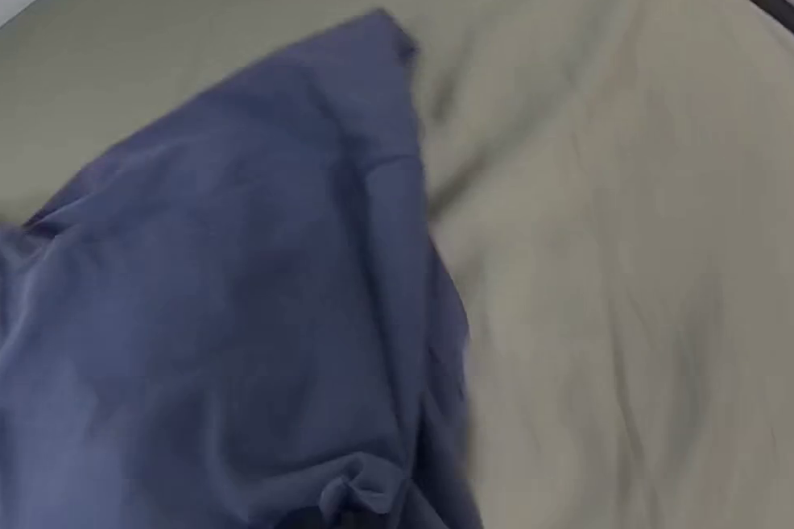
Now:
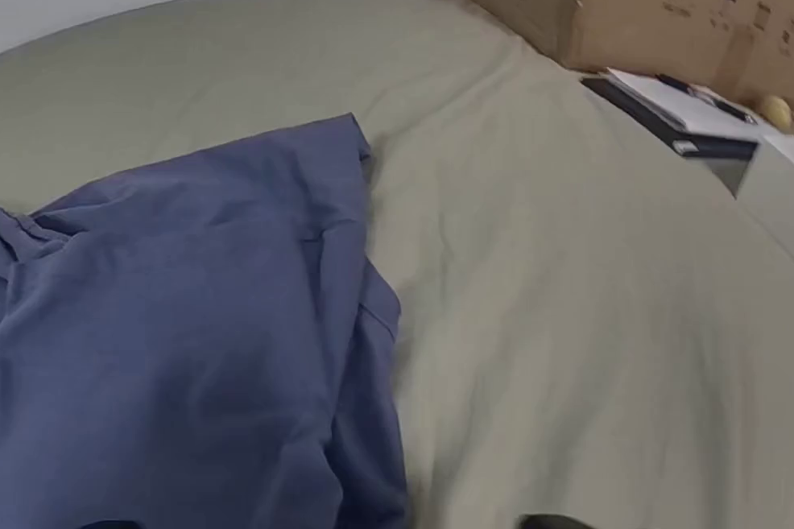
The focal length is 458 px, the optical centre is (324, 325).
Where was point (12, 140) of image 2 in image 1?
out of view
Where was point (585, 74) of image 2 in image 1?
out of view
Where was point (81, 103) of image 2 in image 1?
[41, 124]
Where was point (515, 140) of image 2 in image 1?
[704, 133]
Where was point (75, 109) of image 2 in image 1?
[34, 137]
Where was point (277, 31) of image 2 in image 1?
out of view
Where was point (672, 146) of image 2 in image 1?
out of view
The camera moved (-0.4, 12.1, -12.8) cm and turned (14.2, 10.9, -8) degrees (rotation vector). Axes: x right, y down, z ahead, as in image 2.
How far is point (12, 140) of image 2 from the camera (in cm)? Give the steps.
Same point in image 1: out of view, so can't triangulate
Depth by eye ≈ 39.9 cm
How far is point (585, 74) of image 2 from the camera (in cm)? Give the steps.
Same point in image 1: out of view, so can't triangulate
Depth by eye ≈ 42.9 cm
